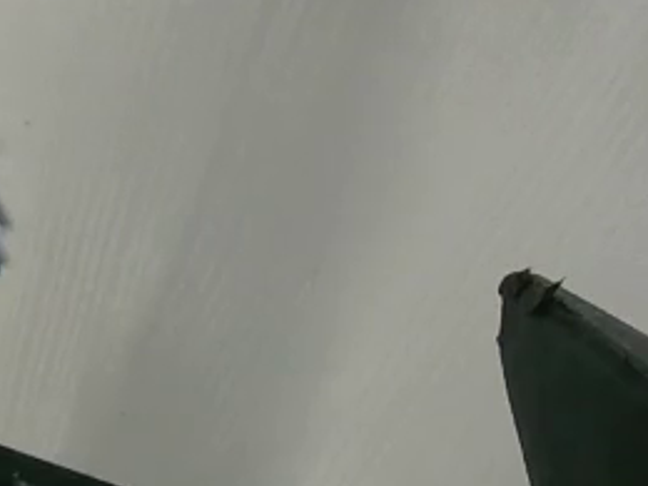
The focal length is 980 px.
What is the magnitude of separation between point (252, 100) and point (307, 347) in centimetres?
9.7

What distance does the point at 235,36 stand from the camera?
26.8 centimetres

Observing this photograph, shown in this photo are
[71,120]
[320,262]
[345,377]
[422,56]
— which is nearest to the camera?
[422,56]

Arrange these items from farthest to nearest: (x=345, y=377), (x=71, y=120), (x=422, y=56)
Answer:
(x=345, y=377) → (x=71, y=120) → (x=422, y=56)

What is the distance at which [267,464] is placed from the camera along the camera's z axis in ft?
1.236

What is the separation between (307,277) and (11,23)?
0.122 m

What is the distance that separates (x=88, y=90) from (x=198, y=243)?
0.062 m

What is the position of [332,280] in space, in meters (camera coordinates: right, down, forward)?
(0.002, 0.012, 0.318)

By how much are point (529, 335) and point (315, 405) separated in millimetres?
222

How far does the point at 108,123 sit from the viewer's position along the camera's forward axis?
0.289 m

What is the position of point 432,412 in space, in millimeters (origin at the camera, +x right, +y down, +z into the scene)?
(37, 59, 351)

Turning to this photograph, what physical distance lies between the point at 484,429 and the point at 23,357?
168 millimetres

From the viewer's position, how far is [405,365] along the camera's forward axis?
339 millimetres

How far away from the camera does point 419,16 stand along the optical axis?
26.0 centimetres

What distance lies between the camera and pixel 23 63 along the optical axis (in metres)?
0.279

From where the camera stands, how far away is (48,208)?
311mm

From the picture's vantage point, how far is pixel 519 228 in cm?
30.0

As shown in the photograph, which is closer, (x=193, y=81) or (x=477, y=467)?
(x=193, y=81)

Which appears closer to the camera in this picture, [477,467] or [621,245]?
[621,245]

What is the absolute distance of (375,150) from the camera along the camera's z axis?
11.31 inches

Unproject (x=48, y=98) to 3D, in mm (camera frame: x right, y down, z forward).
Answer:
(-83, -44, 286)

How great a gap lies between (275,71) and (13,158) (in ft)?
0.300

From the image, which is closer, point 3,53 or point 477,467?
point 3,53
